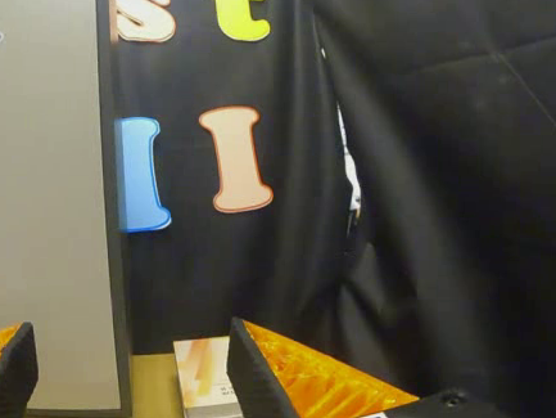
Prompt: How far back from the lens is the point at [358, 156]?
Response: Approx. 109.9 cm

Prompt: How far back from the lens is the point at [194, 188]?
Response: Approx. 96.1 cm

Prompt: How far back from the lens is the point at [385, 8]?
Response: Approx. 87.3 cm

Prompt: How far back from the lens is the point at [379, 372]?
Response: Approx. 100.9 cm

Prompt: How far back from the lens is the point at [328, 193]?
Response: Approx. 113.1 cm

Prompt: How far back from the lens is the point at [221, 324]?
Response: Approx. 101.0 cm

